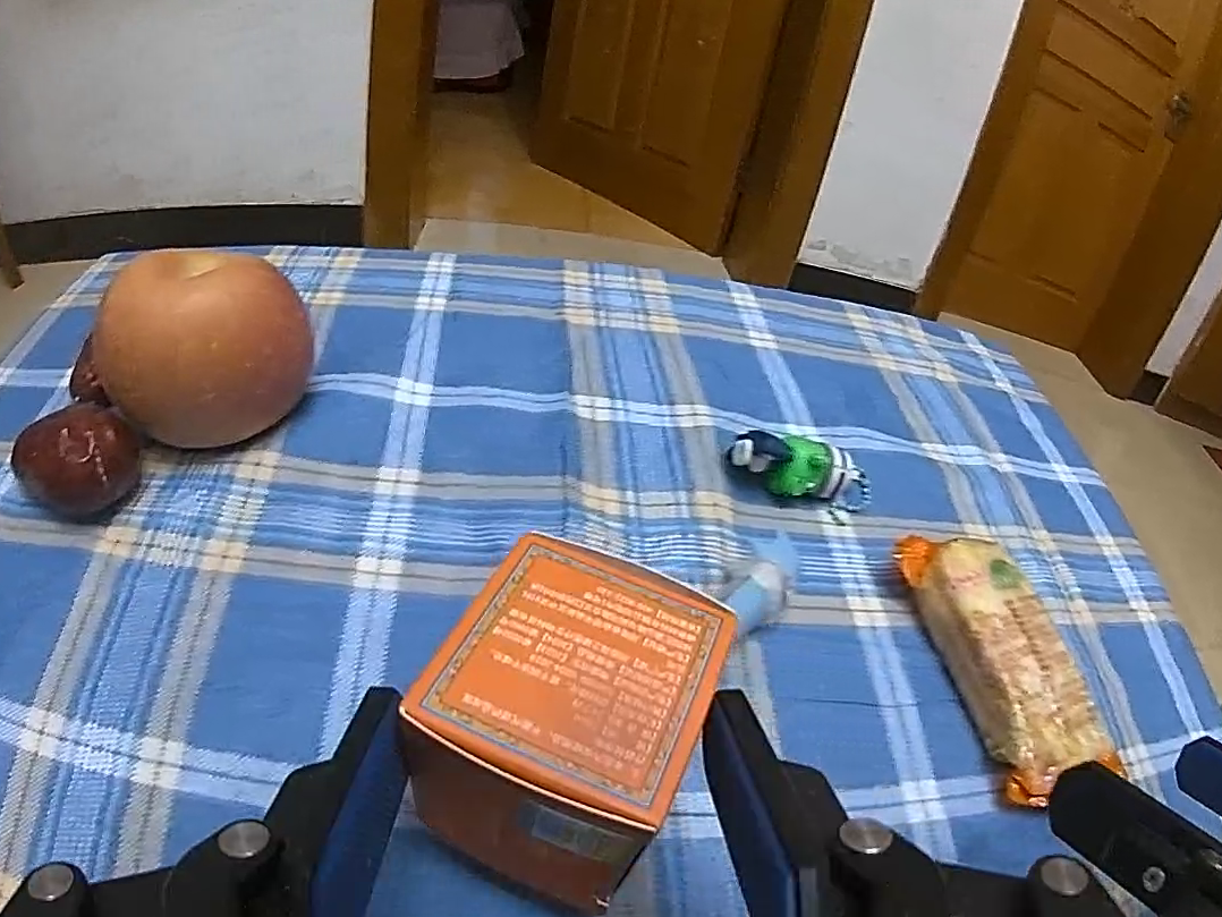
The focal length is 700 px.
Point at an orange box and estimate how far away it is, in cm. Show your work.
Location: (550, 729)
Edge pixels: (434, 657), (683, 771)
Size in the image = sqrt((683 - 434)^2 + (771 - 657)^2) = 274 px
True size: about 4.4 cm
Depth = focal length * true size / size in the image = 700 * 4.4 / 274 = 11.2 cm
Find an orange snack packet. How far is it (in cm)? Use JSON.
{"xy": [1023, 688], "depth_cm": 16.9}
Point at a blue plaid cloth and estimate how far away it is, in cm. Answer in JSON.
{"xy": [15, 688], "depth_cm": 14.6}
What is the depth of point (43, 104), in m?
1.05
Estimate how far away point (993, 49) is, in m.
1.05
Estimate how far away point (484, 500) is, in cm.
21.9
